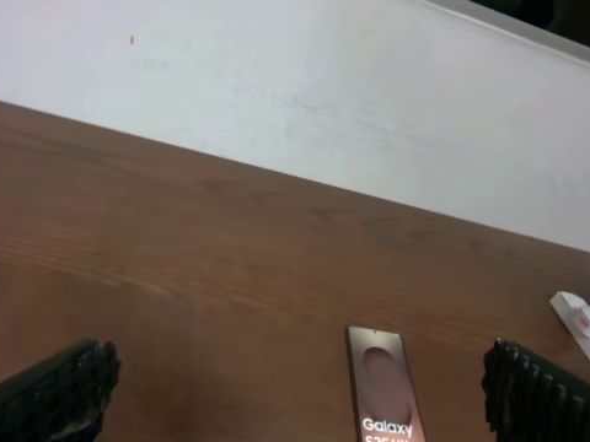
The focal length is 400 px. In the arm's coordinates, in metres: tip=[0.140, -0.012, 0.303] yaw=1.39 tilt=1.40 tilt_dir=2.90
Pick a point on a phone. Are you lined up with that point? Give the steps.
Phone: pixel (384, 392)
Where the gripper would land if lowered straight down: below the picture
Error right in the picture ≈ 0.200 m
Error up in the picture ≈ 0.197 m
Picture right, in the arm's axes = (cos(yaw), sin(yaw)) = (cos(1.39), sin(1.39)) = (0.180, 0.984)
Picture up, in the arm's axes = (-sin(yaw), cos(yaw)) = (-0.984, 0.180)
Move = error right · picture right + error up · picture up = 0.200 · (0.180, 0.984) + 0.197 · (-0.984, 0.180) = (-0.158, 0.232) m
New position = tip + move = (0.140, -0.012) + (-0.158, 0.232) = (-0.018, 0.220) m
Distance to move = √((-0.158)² + 0.232²) = 0.281 m
Lined up (within 0.02 m)? 0.281 ≥ 0.02, so no
